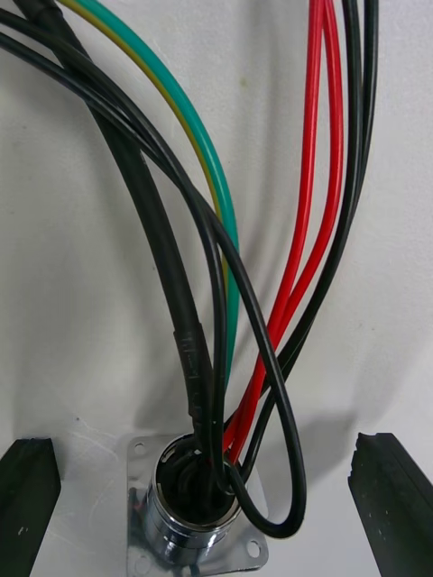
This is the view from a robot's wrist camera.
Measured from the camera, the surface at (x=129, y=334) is 87 millimetres away.
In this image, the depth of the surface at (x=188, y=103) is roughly 63 millimetres.
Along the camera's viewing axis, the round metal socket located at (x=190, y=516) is 77 millimetres out.
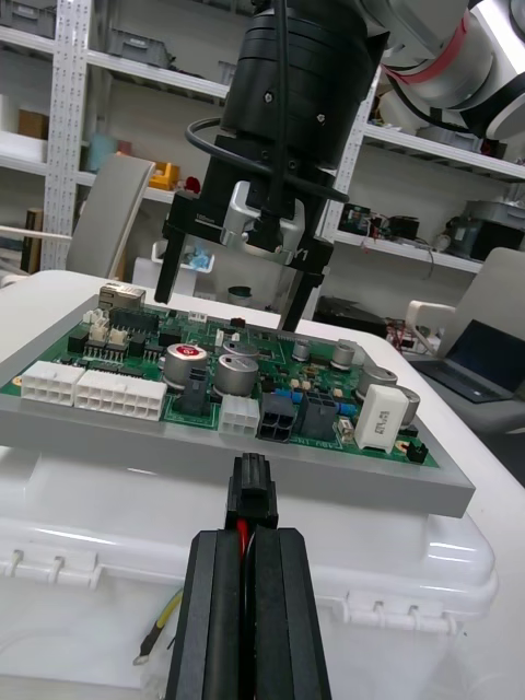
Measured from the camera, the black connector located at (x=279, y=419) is 165 millimetres away.
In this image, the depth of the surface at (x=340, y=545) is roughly 174 millimetres.
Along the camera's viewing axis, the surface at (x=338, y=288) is 3098 millimetres out.
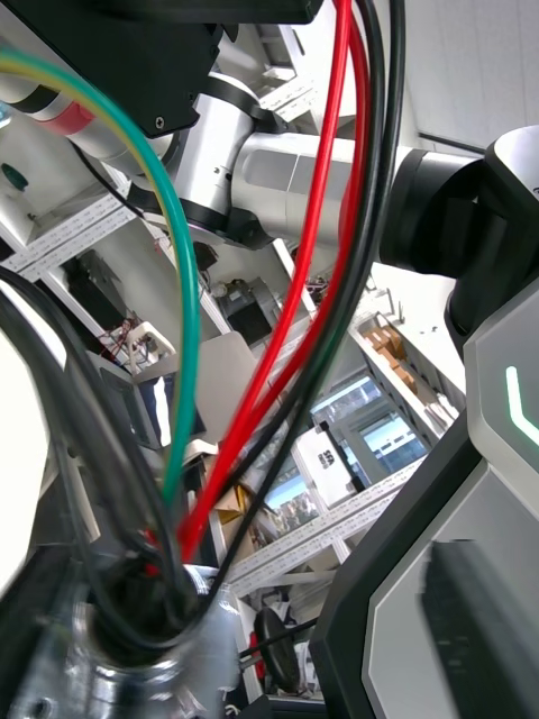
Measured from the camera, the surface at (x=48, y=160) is 1860 millimetres away.
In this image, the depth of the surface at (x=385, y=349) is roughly 4239 millimetres.
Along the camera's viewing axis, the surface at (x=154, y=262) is 2671 millimetres out.
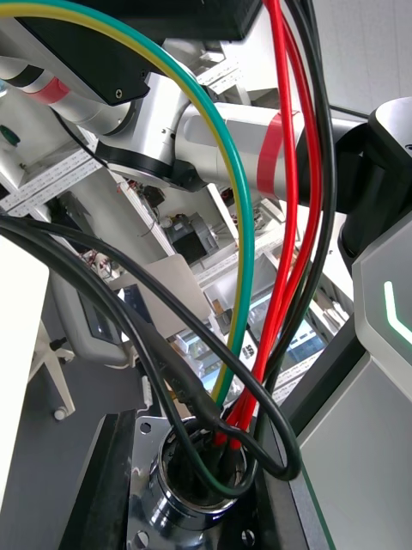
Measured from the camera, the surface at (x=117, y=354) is 1614 millimetres away.
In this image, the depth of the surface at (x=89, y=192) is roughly 2561 millimetres.
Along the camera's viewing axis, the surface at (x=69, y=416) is 1750 millimetres out.
